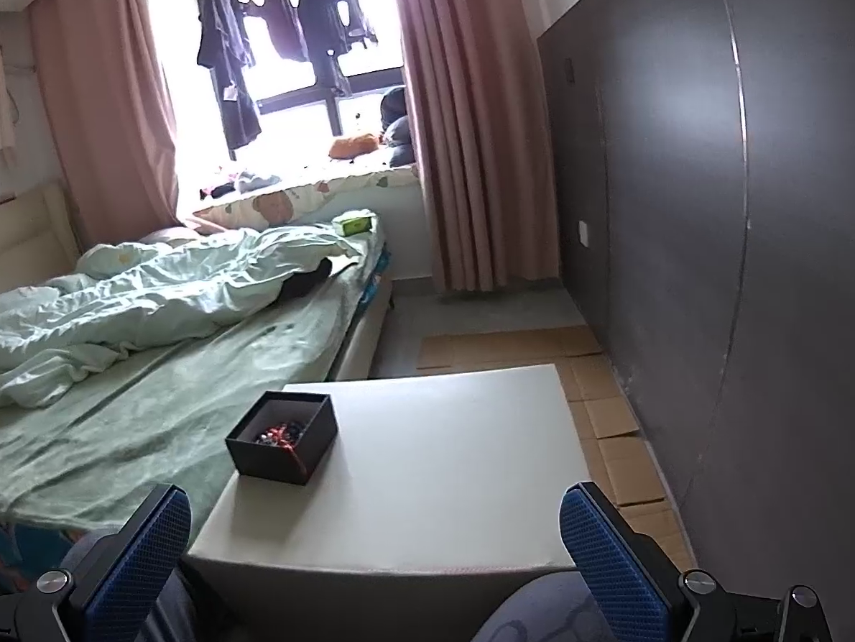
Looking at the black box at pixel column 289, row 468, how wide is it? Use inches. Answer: approx. 5.1 in
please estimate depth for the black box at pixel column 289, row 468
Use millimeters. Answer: approx. 513 mm
